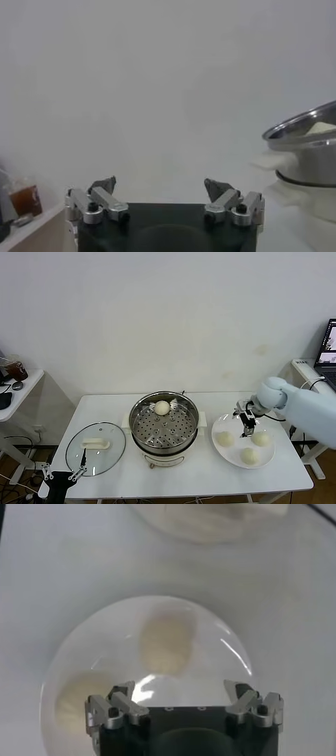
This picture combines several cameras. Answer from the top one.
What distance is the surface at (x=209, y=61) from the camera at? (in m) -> 0.710 metres
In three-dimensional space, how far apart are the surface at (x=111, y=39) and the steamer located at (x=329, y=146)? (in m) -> 0.634 metres
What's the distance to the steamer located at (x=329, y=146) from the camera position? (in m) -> 0.300 metres
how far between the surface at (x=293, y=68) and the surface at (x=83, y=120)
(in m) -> 0.674 metres
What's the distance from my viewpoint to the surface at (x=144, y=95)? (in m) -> 0.714 metres
